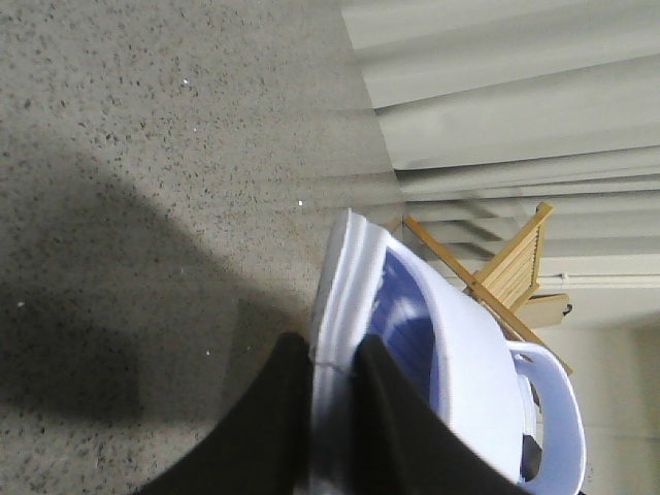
What's the as-the-crow-flies distance from the surface at (x=158, y=160) to the surface at (x=34, y=339)?
A) 18.9 cm
B) 6.4 cm
C) 11.0 cm
D) 3.7 cm
Answer: C
the depth at the surface at (x=158, y=333)?
A) 26.2 cm
B) 47.8 cm
C) 158.4 cm
D) 87.0 cm
Answer: A
Depth check: is the surface at (x=34, y=339) in front of the surface at (x=638, y=263) from the camera's point of view?
A) Yes
B) No
Answer: A
Please tell me whether the surface at (x=600, y=281) or the surface at (x=476, y=402) is farther from the camera.
A) the surface at (x=600, y=281)
B) the surface at (x=476, y=402)
Answer: A
The surface at (x=207, y=127) or the surface at (x=158, y=160), farther from camera?
A) the surface at (x=158, y=160)
B) the surface at (x=207, y=127)
Answer: B
Can you measure the surface at (x=476, y=402) to the surface at (x=207, y=127)?
A) 49.4 cm
B) 23.4 cm
Answer: B
